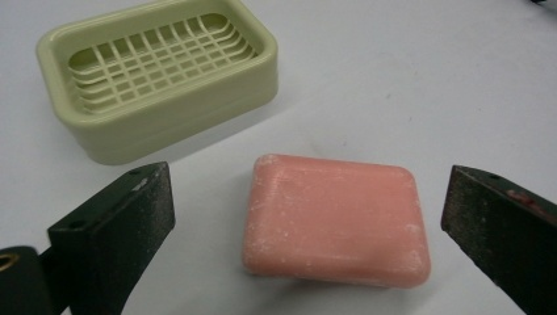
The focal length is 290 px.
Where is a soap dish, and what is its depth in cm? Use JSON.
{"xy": [156, 68], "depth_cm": 17.2}
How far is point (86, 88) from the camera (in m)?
0.159
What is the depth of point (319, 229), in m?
0.113
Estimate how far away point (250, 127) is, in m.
0.173
